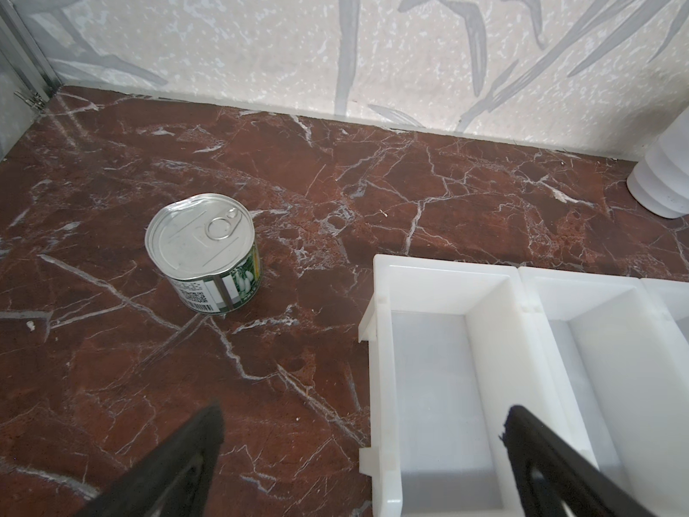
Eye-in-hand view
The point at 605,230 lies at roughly 38.5 cm from the camera.
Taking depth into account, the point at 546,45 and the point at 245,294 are 49.6 cm apart.
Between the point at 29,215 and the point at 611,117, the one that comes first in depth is the point at 29,215.
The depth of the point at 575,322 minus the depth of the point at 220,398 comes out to 5.9 cm.
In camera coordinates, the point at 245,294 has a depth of 26.0 cm.
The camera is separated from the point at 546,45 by 38.5 cm.
